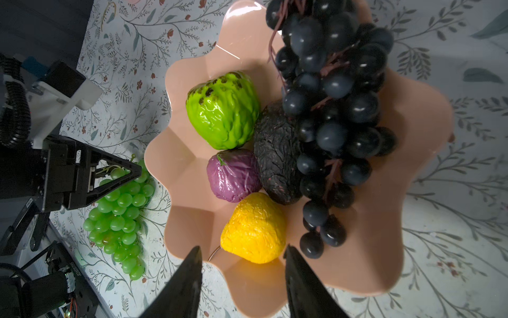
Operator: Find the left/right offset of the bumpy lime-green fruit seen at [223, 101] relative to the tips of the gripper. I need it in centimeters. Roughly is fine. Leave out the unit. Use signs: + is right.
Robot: -2
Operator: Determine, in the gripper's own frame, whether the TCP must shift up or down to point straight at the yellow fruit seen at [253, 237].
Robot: down
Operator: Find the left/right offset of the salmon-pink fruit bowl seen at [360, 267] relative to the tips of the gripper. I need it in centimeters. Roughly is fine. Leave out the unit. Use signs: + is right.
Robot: 7
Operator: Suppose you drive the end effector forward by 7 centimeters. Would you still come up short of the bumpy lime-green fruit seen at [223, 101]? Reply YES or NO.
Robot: YES
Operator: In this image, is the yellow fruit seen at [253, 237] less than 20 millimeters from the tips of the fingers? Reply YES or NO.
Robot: NO
